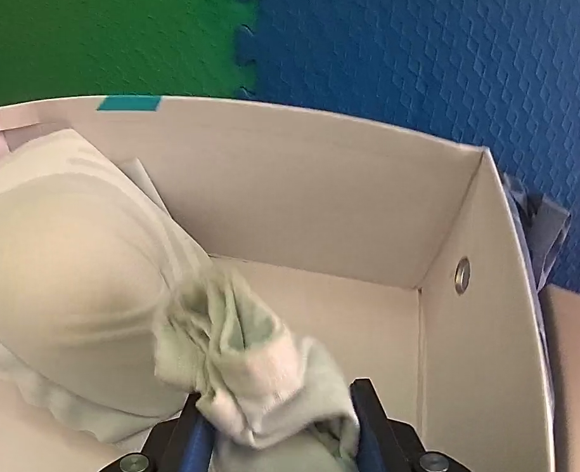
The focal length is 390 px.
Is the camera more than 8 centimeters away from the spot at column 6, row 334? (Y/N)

Y

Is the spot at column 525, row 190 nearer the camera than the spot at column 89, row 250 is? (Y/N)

N

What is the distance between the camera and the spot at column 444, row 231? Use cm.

approx. 21.3 centimeters

